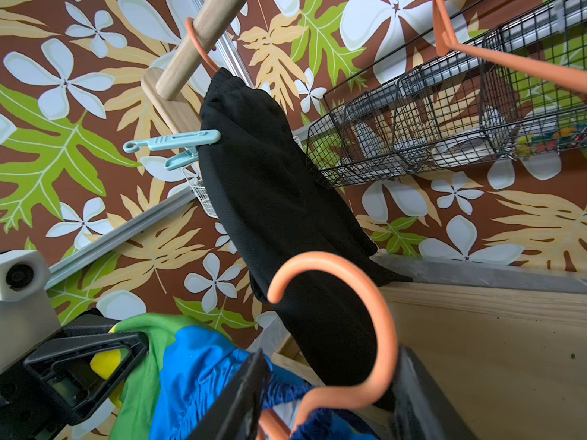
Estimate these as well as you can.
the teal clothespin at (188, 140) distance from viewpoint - 0.212 m
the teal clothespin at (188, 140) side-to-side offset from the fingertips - left 0.120 m
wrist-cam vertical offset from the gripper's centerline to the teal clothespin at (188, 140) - up 0.051 m
